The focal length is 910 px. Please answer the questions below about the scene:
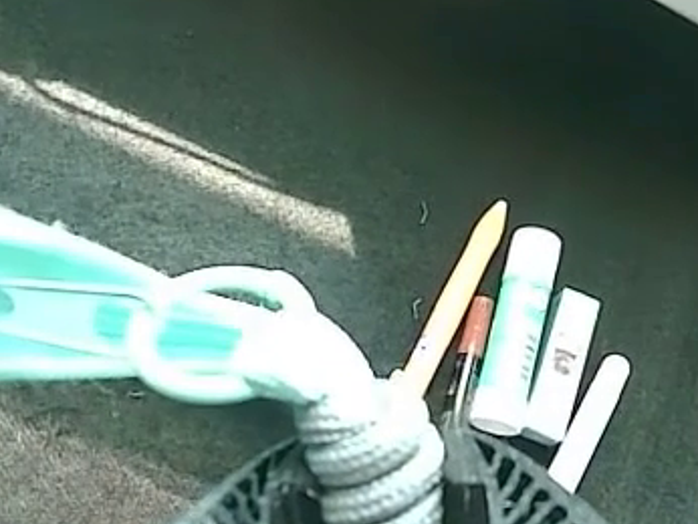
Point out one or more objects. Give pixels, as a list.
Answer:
- white glue stick [517,329]
- orange pencil [460,291]
- teal pull ring [202,329]
- small white-and-teal box [567,359]
- short brown pen [473,341]

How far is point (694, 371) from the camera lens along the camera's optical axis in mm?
377

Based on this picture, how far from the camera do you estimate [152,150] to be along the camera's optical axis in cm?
38.0

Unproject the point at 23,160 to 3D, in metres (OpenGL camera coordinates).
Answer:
(-0.123, 0.038, -0.369)

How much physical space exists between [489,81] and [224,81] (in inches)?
4.69

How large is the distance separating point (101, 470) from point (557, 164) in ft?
0.758

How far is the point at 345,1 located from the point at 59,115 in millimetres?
137

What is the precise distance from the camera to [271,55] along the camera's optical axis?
0.408 m

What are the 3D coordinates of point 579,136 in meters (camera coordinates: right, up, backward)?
(0.107, 0.059, -0.419)

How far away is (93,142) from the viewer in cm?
37.7

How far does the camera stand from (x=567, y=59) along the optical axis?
0.437 metres

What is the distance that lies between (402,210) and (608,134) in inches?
4.43

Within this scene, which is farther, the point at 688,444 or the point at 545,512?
the point at 688,444

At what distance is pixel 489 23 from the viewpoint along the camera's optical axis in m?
0.438

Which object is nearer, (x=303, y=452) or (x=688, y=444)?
(x=303, y=452)

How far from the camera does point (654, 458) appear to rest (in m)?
0.358

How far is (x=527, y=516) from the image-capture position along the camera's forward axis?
11.1 centimetres
